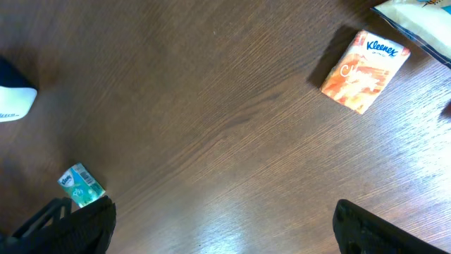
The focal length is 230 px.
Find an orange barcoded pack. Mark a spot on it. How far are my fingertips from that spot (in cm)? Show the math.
Where the fingertips would meet: at (222, 210), depth ≈ 9.5 cm
Orange barcoded pack: at (373, 59), depth ≈ 23.3 cm
Ahead = object depth - fingertip depth = 23.3 - 9.5 = 13.8 cm
Right of the fingertips ≈ 15.5 cm
Down from the fingertips ≈ -10.3 cm
Straight-line distance = sqrt(ahead^2 + right^2 + down^2) = sqrt(13.8^2 + 15.5^2 + (-10.3)^2) = 23.2 cm
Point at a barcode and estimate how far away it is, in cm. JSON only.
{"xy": [88, 179], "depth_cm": 43.0}
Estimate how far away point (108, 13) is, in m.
0.325
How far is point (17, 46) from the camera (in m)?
0.389
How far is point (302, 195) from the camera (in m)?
0.336
